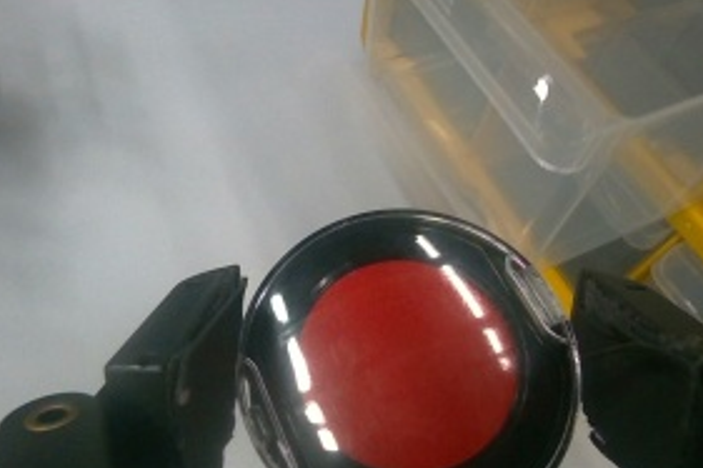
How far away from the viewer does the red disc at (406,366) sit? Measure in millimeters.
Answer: Approx. 82 millimeters.
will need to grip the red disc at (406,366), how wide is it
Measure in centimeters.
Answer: Approx. 3.2 centimeters.
